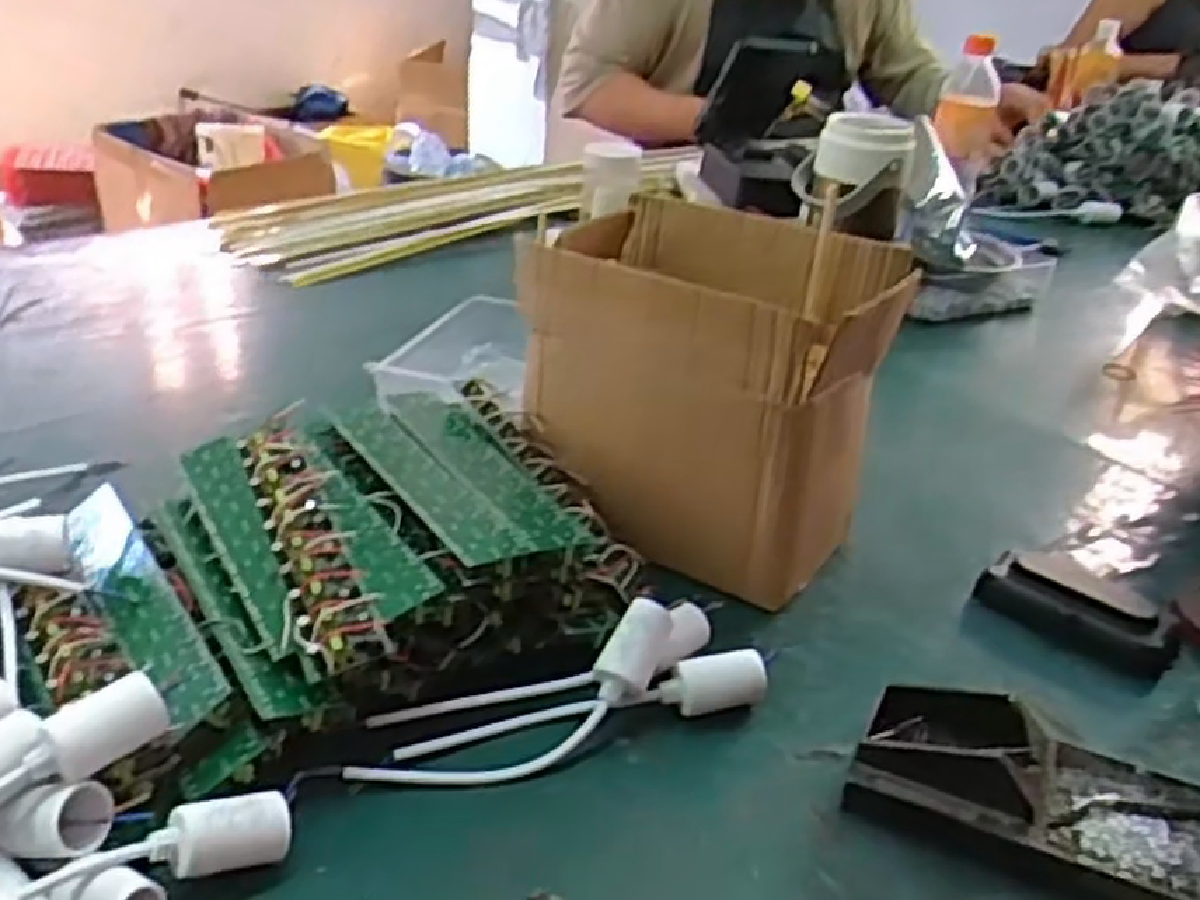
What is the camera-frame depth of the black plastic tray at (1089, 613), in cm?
63.6
